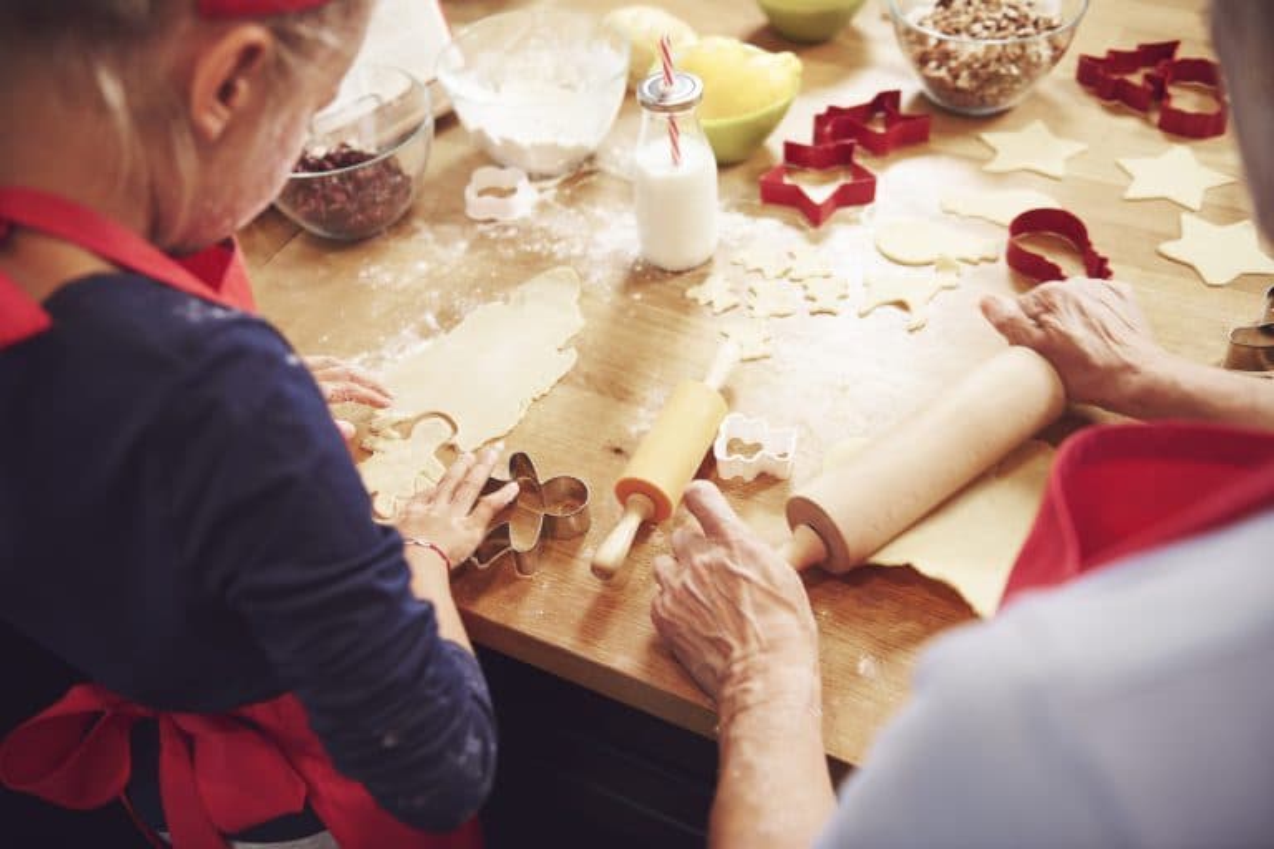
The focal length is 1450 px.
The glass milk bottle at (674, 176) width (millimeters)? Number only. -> 68
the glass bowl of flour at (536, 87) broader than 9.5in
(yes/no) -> No
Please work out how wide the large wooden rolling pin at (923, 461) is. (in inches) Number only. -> 2.5
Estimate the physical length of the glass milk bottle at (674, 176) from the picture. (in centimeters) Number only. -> 16.7
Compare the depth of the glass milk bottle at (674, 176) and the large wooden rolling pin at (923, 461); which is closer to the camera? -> large wooden rolling pin
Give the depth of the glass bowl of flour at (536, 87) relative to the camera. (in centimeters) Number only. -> 142.0
